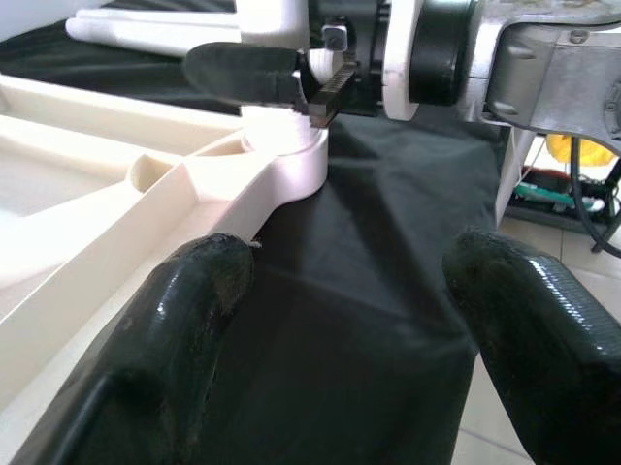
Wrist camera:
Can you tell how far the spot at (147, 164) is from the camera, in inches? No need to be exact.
9 inches
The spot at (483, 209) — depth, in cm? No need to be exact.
25 centimeters
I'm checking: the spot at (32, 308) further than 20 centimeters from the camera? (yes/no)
No
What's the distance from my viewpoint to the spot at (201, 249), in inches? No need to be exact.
3 inches
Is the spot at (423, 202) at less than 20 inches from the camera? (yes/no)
Yes
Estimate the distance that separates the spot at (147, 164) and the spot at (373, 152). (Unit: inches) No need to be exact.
6 inches
